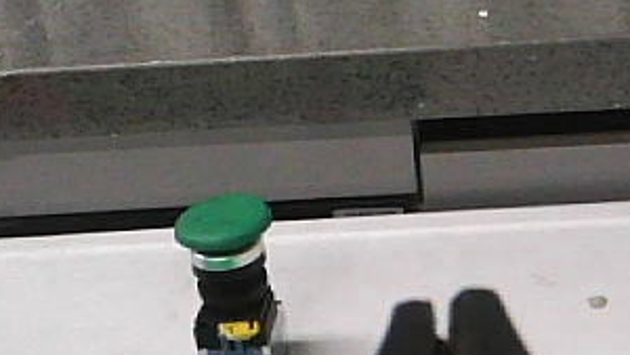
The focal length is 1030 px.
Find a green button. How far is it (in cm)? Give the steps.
Pixel: (229, 221)
Endpoints: (177, 222), (269, 222)
Apparent size = 269 - 177 = 92 px
Physical size ≈ 3.7 cm
Depth = focal length · physical size / apparent size = 1030 · 3.7 / 92 = 41.4 cm
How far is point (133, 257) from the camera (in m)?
0.544
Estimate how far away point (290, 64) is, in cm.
52.3
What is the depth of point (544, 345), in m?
0.448
